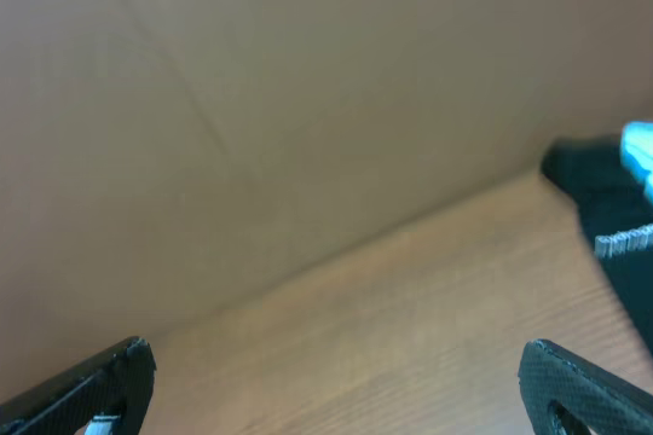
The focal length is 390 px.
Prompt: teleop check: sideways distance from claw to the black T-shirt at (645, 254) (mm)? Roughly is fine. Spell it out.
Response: right: three hundred ten millimetres

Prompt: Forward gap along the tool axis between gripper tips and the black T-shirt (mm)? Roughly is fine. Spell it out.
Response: two hundred seventy-one millimetres

